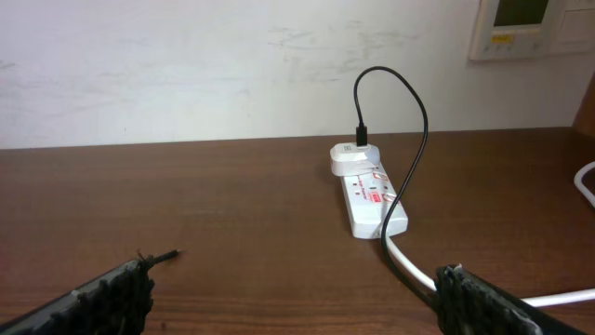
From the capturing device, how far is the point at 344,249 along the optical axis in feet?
1.121

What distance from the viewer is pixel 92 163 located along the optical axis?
0.569 m

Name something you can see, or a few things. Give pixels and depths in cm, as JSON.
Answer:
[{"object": "pale wall", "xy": [186, 64], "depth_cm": 56.1}, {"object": "white adapter block", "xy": [350, 154], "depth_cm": 42.7}, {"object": "panel", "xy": [530, 27], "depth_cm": 51.0}]

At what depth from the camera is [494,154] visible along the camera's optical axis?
526mm

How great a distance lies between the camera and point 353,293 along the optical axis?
0.290 meters

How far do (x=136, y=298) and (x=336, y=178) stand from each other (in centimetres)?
40.8

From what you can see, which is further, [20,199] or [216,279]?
[20,199]

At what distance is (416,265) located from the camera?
1.037ft

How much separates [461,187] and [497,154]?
147 millimetres

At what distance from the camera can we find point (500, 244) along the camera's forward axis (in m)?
0.336

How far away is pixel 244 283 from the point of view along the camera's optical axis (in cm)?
30.7

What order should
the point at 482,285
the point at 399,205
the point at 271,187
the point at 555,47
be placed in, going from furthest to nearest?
the point at 555,47 → the point at 271,187 → the point at 399,205 → the point at 482,285

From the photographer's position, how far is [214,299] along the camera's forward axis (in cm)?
29.3

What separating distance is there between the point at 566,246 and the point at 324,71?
1.412ft

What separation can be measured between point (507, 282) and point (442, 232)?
0.082 meters

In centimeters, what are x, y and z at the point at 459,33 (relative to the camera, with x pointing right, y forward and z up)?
(29.1, 52.9, 23.6)

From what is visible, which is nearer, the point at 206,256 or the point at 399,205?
the point at 206,256

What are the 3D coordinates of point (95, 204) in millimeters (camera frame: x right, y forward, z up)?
(-299, 448, -56)
